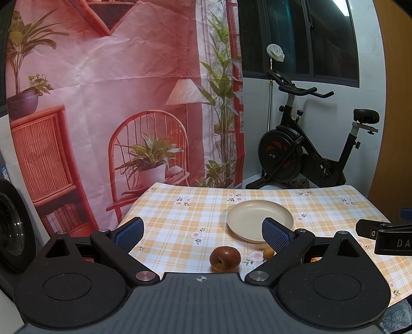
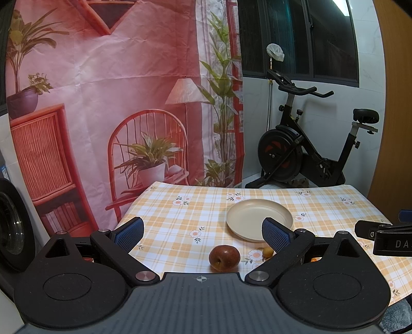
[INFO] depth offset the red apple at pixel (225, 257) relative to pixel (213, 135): -70.9 cm
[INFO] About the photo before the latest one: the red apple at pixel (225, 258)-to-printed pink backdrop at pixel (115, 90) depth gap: 24.7 cm
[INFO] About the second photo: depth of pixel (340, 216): 50.4 cm
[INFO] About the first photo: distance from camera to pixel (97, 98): 57.7 cm
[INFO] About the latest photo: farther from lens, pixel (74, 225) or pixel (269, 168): Pixel (269, 168)
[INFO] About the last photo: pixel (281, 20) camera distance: 147.9 cm
